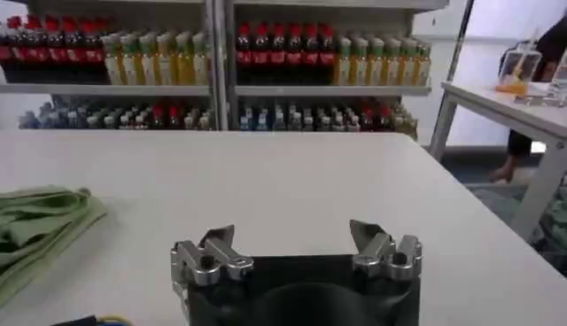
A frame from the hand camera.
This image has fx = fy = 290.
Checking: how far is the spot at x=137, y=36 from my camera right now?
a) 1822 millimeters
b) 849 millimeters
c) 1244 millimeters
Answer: c
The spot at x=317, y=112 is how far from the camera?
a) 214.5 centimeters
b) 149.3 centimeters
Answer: b
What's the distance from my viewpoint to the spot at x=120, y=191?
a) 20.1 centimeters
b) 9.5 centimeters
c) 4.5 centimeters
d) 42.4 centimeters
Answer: d
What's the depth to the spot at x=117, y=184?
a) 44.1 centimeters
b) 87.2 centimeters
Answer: a
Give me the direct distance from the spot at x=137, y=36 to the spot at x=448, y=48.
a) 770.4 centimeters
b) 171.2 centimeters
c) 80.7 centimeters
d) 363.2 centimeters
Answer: b
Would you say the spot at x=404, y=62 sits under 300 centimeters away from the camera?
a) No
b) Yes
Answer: b
